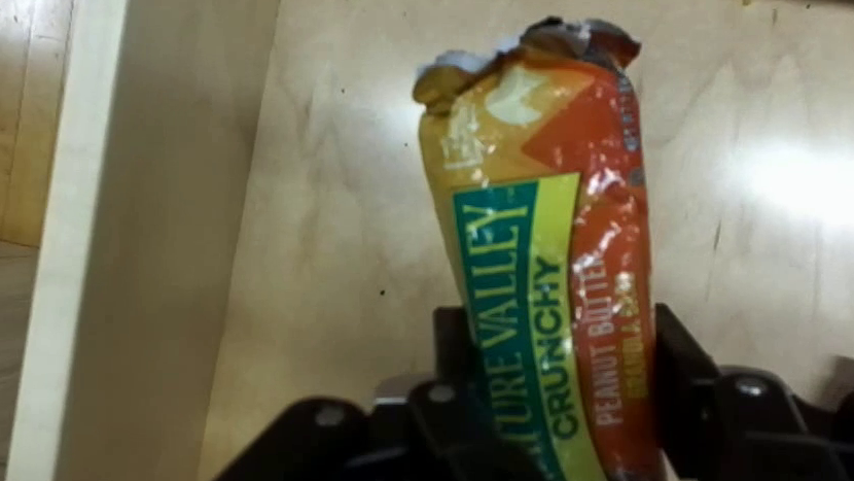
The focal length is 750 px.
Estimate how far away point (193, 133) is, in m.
0.223
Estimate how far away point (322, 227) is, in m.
0.265
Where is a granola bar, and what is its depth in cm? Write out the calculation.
Location: (548, 262)
Opposite edges: (455, 277), (650, 263)
Apparent size = √((650 − 455)² + (277 − 263)²) = 196 px
True size ≈ 3.8 cm
Depth = focal length × true size ÷ apparent size = 750 × 3.8 ÷ 196 = 14.5 cm
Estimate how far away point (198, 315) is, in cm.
25.0
